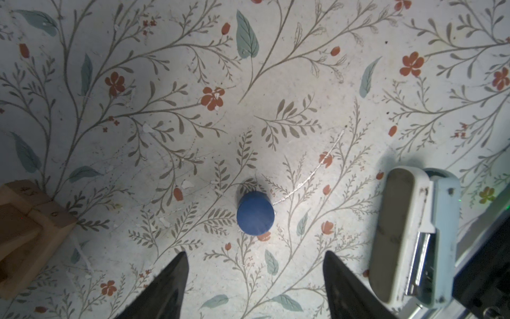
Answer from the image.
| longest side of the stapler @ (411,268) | 96 mm |
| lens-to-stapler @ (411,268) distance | 135 mm |
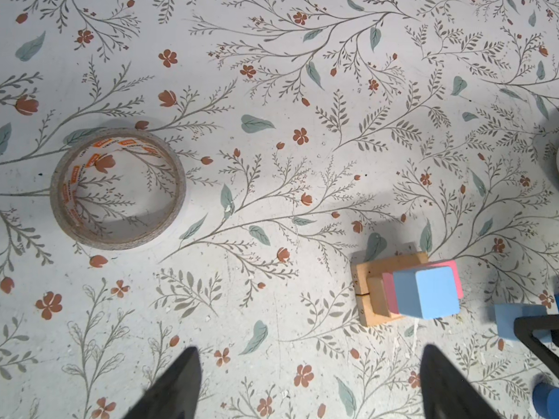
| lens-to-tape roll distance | 259 mm |
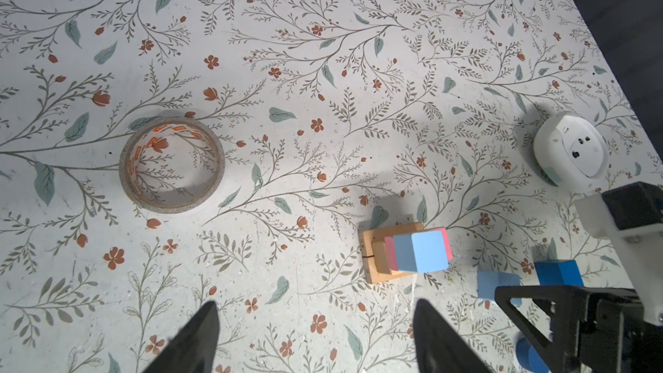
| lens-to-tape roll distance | 283 mm |
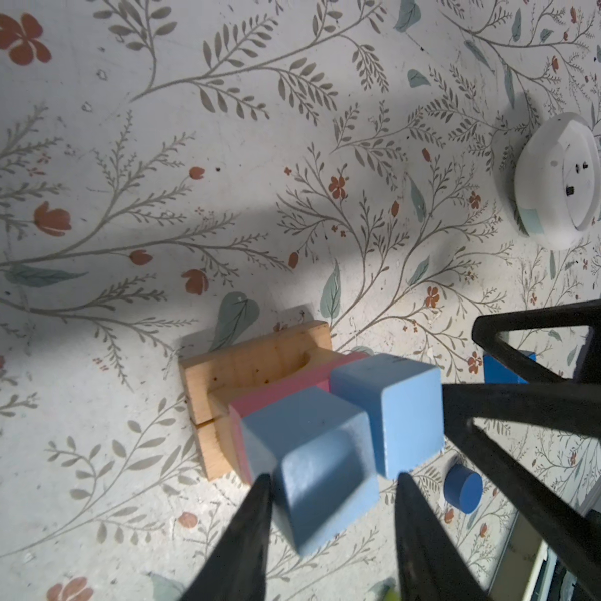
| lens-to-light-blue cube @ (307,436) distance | 93 mm |
